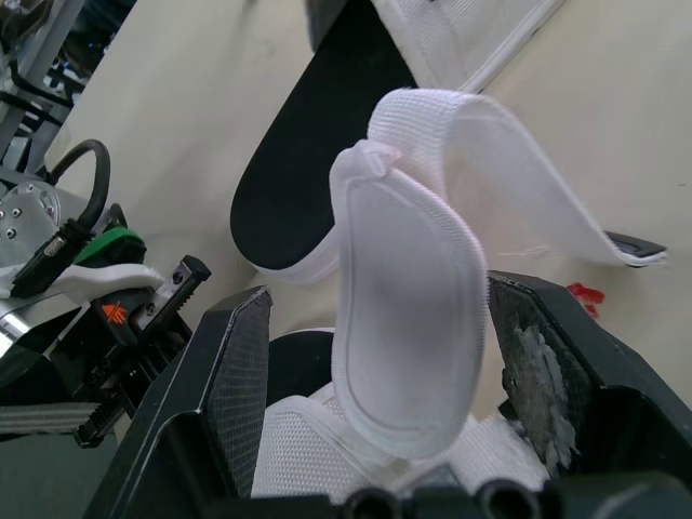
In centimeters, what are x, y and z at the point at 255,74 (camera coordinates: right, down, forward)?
(-7.0, -14.7, 32.8)

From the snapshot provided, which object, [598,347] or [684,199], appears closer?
[598,347]

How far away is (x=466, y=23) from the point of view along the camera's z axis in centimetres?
16.8

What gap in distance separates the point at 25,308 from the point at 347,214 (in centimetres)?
14.2

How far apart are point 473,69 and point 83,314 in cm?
19.8

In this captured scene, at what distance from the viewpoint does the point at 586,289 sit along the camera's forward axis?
0.146m

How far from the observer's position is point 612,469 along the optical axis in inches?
2.48

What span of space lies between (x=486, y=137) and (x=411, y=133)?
2.2 centimetres

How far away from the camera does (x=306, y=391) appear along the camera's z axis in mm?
190

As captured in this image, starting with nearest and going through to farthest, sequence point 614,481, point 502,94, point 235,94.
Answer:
point 614,481 → point 502,94 → point 235,94

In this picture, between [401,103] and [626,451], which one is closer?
[626,451]

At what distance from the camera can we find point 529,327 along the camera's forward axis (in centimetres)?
7.8

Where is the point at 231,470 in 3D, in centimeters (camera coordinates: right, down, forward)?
(-1.8, 3.3, 6.7)

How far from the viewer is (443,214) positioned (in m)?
0.092

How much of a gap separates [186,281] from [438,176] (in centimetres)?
13.6

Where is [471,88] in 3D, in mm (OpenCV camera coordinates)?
(53, -74, 177)

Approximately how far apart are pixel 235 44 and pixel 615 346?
0.388 meters

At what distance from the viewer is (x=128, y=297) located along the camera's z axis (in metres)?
0.201

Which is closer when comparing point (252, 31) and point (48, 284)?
point (48, 284)

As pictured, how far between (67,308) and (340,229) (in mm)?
131

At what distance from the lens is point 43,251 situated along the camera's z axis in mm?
153

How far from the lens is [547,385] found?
0.072 m

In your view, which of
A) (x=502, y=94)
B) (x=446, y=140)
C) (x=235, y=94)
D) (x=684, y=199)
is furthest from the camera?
(x=235, y=94)
